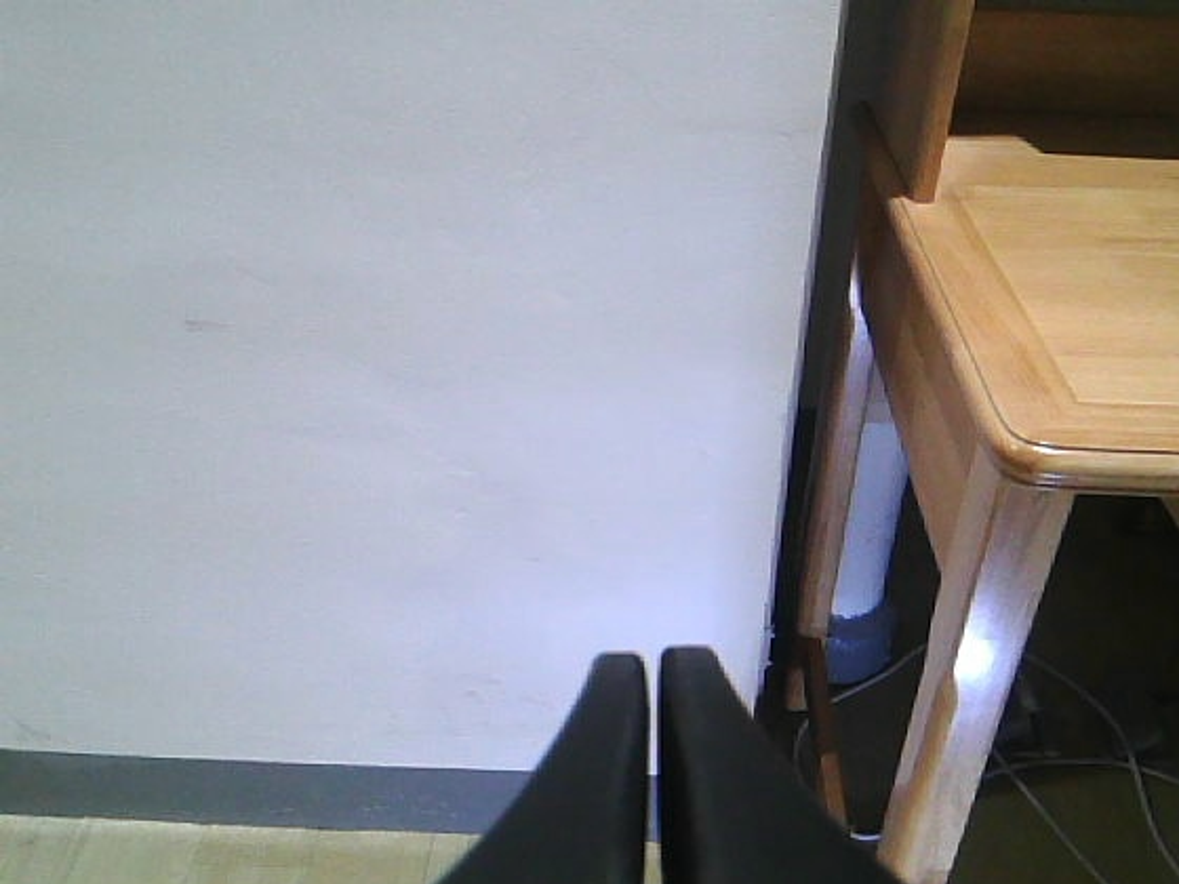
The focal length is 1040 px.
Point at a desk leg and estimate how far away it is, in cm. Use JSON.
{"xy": [1007, 527], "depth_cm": 53.2}
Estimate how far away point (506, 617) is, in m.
0.96
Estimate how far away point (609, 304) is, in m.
0.77
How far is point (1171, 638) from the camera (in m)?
1.46
